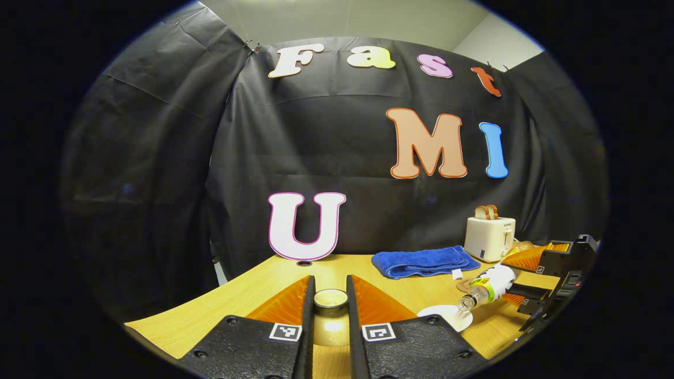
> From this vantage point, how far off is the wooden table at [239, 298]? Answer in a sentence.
Seen from the camera, the wooden table at [239, 298] lies at a depth of 27.9 centimeters.
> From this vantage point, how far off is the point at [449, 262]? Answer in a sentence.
Seen from the camera, the point at [449, 262] lies at a depth of 45.0 centimeters.
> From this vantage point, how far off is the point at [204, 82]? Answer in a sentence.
Seen from the camera, the point at [204, 82] lies at a depth of 48.4 centimeters.
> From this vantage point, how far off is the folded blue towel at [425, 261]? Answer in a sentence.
Seen from the camera, the folded blue towel at [425, 261] lies at a depth of 47.7 centimeters.
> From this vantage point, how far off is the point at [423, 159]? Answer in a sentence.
Seen from the camera, the point at [423, 159] lies at a depth of 62.6 centimeters.
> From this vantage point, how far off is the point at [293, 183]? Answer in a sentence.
Seen from the camera, the point at [293, 183] lies at a depth of 69.6 centimeters.
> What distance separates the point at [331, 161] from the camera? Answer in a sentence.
The depth at the point at [331, 161] is 69.2 centimeters.
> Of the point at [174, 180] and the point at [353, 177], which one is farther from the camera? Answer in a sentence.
Between the point at [353, 177] and the point at [174, 180], the more distant from the lens is the point at [353, 177].
